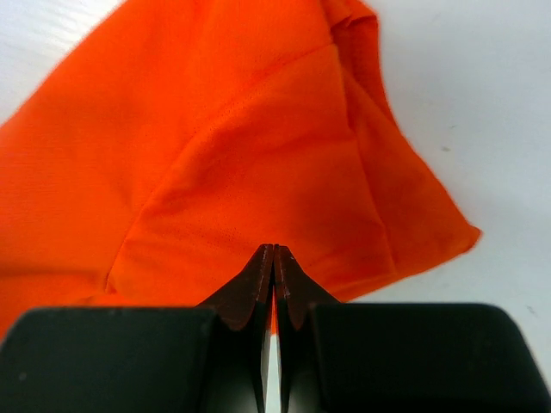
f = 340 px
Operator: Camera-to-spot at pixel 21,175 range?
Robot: approx. 16.8 centimetres
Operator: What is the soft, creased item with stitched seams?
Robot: It is a piece of fabric, such as a cloth or a garment.
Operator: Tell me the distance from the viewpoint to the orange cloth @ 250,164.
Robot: approx. 16.8 centimetres
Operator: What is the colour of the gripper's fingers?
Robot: Black.
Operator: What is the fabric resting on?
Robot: The fabric is resting on a white surface.
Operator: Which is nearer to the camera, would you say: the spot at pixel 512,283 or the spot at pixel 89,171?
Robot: the spot at pixel 89,171
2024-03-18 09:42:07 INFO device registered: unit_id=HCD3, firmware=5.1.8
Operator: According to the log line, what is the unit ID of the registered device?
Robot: The unit ID of the registered device is HCD3.
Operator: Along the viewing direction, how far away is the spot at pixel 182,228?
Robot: approx. 17.8 centimetres
